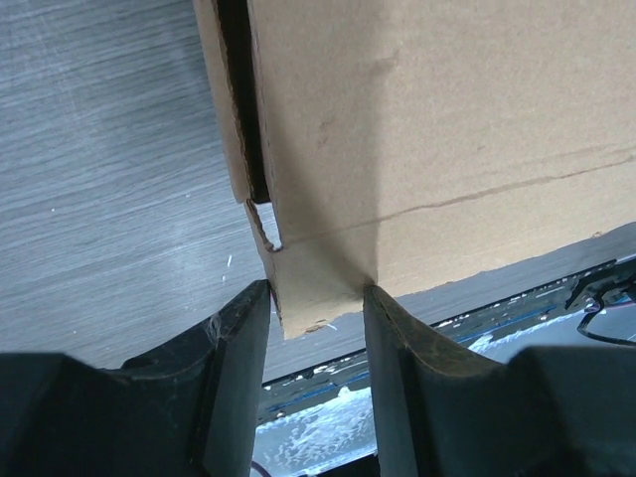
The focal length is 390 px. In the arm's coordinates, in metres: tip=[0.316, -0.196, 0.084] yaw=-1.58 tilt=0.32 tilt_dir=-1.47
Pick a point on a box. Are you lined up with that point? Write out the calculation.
Box: at (447, 119)
Spot straight below the gripper: (312, 284)
Error right in the image ≈ 0.038 m
Error up in the image ≈ 0.065 m
Image right, in the arm's axes = (cos(yaw), sin(yaw)) = (cos(-1.58), sin(-1.58)) = (-0.009, -1.000)
Image up, in the arm's axes = (-sin(yaw), cos(yaw)) = (1.000, -0.009)
Move = error right × image right + error up × image up = 0.038 × (-0.009, -1.000) + 0.065 × (1.000, -0.009) = (0.065, -0.039) m
Target = tip + move = (0.316, -0.196) + (0.065, -0.039) = (0.381, -0.235) m
Distance to move = √(0.065² + (-0.039)²) = 0.076 m
Lined up (within 0.02 m)? 0.076 ≥ 0.02, so no
